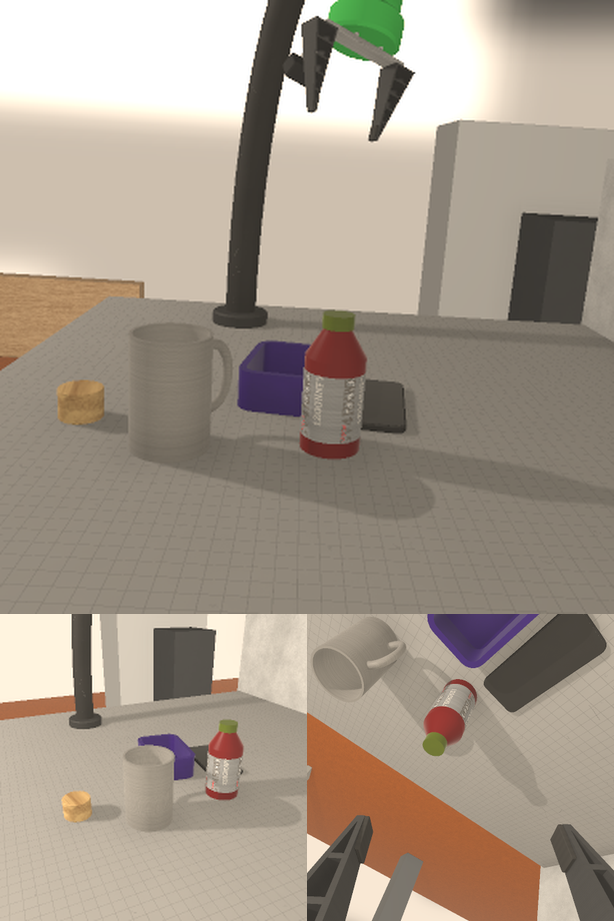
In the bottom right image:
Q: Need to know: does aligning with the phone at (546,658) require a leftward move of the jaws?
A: no
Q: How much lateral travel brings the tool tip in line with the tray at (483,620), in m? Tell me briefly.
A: To be in line with the tray at (483,620), the fingertips should slide 0.035 m right.
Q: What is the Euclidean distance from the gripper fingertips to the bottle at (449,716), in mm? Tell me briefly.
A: The distance separating the bottle at (449,716) from the fingertips is 242 mm.
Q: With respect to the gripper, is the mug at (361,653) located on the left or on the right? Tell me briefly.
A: Horizontally, the mug at (361,653) is offset from the gripper to the left.
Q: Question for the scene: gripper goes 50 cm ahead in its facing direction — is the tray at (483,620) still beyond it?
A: no
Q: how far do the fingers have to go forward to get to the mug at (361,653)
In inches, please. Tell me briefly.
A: The gripper's remaining advance to be level with the mug at (361,653) is 10.3 in.
